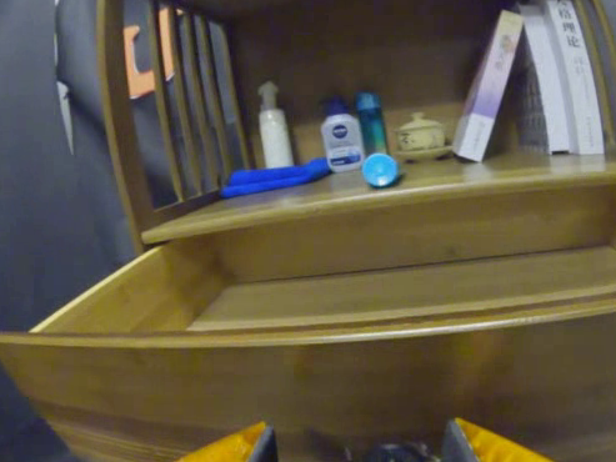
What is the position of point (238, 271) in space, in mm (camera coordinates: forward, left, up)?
(520, 92, -59)

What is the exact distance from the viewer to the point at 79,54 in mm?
972

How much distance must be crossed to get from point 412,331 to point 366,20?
663 millimetres

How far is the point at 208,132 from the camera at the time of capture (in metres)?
0.569

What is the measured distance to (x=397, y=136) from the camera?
0.588 metres

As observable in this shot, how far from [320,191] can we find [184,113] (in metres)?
0.244

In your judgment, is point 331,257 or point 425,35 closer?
point 331,257

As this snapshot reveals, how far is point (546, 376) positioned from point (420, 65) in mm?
624

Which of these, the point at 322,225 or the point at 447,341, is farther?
the point at 322,225

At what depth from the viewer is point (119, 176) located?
1.271 feet

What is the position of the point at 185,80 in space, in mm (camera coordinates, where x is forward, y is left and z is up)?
(513, 178, 245)

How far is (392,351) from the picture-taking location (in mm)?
122

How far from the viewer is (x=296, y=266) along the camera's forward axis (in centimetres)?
49.6

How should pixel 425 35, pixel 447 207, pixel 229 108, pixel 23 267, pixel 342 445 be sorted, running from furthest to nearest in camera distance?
1. pixel 23 267
2. pixel 229 108
3. pixel 425 35
4. pixel 447 207
5. pixel 342 445

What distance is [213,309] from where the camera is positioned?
45.2cm

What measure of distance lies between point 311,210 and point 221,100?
428mm

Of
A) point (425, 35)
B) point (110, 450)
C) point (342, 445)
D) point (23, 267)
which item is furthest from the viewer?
point (23, 267)

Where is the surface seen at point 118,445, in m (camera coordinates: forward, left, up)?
(0.183, 0.118, -0.137)

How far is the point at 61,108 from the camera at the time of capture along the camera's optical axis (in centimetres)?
100.4

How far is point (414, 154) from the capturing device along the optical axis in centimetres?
56.8

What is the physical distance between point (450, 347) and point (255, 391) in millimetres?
76

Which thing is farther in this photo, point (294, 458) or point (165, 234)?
point (165, 234)

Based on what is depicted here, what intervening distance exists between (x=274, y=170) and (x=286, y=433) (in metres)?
0.469
